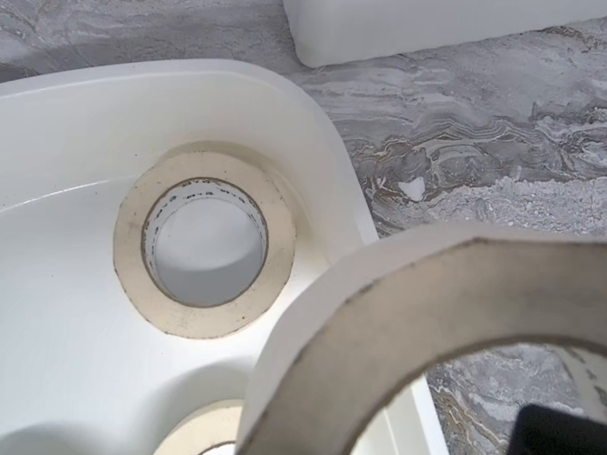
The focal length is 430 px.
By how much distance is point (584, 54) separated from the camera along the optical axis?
397 millimetres

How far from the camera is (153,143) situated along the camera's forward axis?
0.947 ft

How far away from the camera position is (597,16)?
39.4 cm

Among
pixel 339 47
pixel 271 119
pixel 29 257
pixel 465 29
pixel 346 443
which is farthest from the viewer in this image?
pixel 465 29

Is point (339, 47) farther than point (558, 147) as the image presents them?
No

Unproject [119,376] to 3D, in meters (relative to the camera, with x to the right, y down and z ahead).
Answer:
(-0.123, 0.093, 0.279)

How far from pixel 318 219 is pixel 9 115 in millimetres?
190

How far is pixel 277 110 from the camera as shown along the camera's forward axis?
0.26 m

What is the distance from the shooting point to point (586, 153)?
37.2 centimetres

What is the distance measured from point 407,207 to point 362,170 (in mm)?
44

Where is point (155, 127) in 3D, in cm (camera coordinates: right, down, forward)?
(-9.6, -6.0, 27.6)

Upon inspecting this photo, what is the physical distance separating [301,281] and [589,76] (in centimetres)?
30.7

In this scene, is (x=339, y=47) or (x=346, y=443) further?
(x=339, y=47)

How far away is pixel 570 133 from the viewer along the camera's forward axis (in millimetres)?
375

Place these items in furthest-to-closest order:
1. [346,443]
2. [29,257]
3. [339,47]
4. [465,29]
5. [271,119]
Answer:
[465,29], [339,47], [29,257], [271,119], [346,443]

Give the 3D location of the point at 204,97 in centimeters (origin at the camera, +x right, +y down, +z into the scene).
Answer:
(-6.0, -7.3, 26.1)

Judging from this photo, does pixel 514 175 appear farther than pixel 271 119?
Yes

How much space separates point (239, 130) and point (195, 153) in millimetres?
33

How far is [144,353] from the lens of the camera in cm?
28.4

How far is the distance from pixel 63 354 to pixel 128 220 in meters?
0.10

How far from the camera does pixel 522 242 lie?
68 millimetres

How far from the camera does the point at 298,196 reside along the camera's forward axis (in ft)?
1.00

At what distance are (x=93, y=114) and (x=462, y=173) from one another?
268mm
